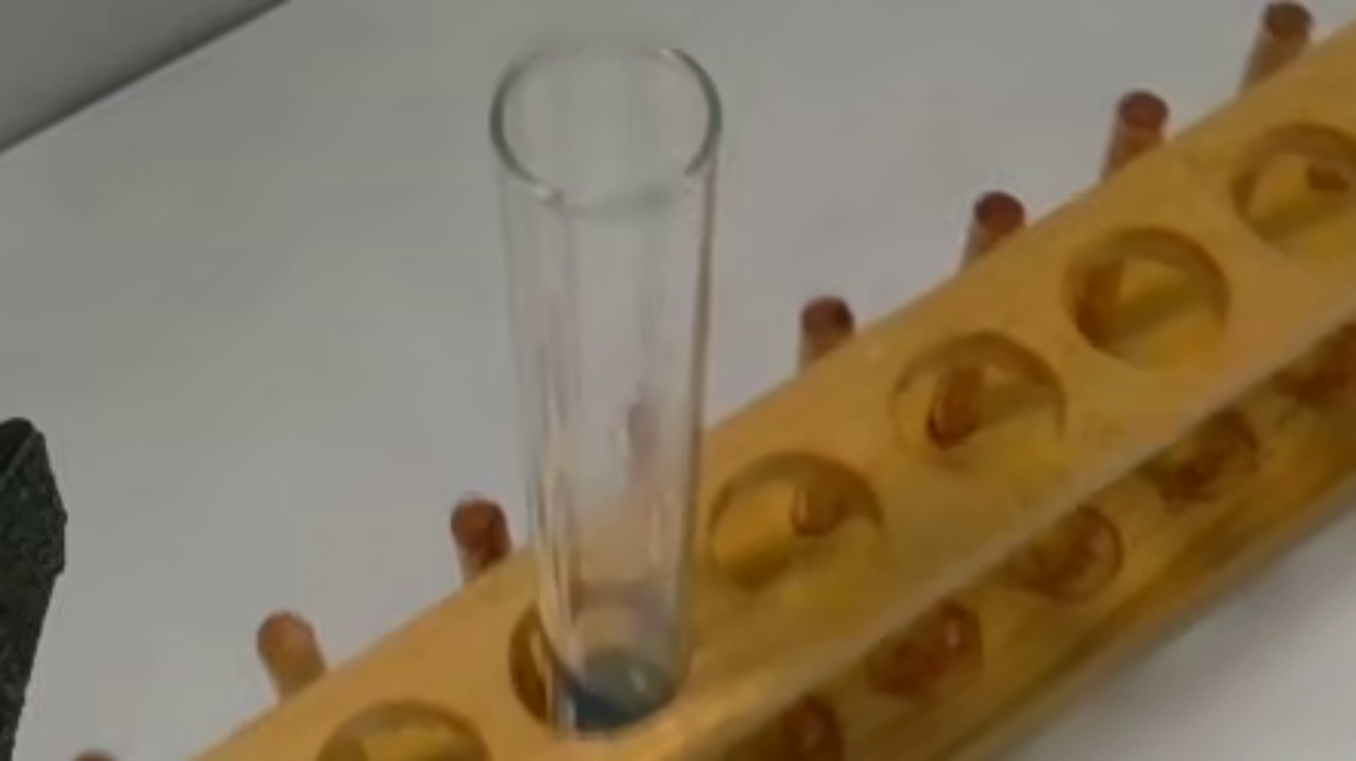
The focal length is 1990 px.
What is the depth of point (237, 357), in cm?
36.8
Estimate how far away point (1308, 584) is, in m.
0.336
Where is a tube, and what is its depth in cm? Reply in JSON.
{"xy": [608, 115], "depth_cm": 15.4}
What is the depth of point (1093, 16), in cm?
39.6
